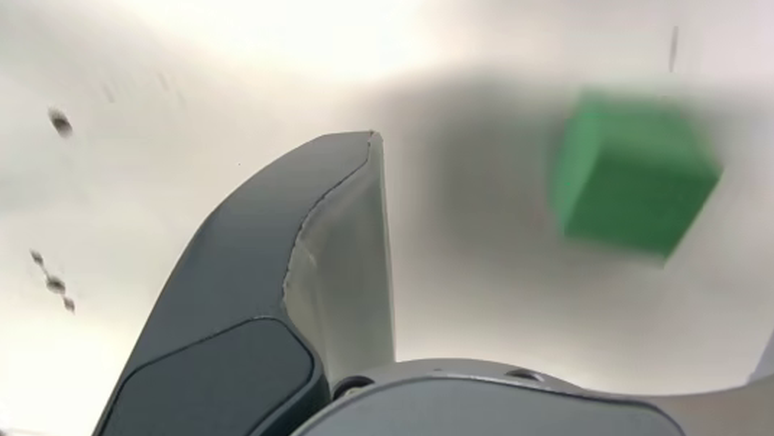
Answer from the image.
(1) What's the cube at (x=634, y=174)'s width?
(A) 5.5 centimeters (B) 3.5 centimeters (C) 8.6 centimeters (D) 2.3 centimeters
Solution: (A)
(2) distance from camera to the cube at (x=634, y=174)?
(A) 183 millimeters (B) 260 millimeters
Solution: (A)
